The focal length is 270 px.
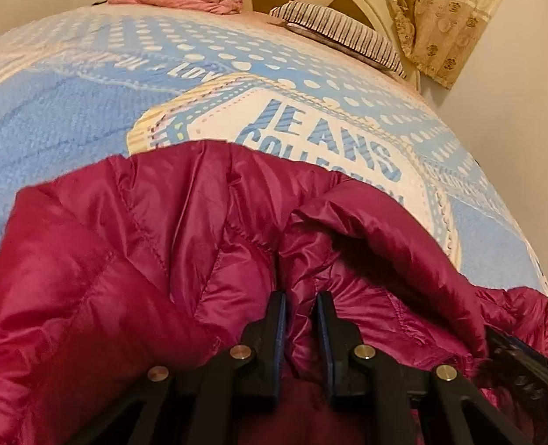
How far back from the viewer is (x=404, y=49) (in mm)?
1075

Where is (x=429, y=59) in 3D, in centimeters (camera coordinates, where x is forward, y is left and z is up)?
(107.7, -80.6, 88.9)

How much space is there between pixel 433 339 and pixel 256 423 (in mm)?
95

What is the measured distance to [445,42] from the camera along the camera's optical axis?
38.78 inches

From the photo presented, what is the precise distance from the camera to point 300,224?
120 millimetres

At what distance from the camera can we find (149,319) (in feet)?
0.245

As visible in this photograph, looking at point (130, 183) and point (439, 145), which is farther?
point (439, 145)

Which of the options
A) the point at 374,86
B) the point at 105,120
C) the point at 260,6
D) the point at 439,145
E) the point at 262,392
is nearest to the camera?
the point at 262,392

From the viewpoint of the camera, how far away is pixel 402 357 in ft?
0.326

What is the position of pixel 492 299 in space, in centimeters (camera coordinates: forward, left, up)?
(16.6, -18.3, -6.5)

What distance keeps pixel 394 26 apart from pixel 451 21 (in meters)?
0.340

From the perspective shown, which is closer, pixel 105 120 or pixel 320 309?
pixel 320 309

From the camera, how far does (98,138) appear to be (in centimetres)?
15.3

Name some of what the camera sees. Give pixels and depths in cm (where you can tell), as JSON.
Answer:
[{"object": "blue printed blanket", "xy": [53, 112]}, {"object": "striped pillow", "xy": [338, 32], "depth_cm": 88.1}, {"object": "hood", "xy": [382, 226], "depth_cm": 11.2}]

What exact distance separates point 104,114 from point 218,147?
12.3cm

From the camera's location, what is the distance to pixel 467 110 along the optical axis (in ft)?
4.191

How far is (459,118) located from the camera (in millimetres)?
1329

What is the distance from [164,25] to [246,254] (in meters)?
0.588
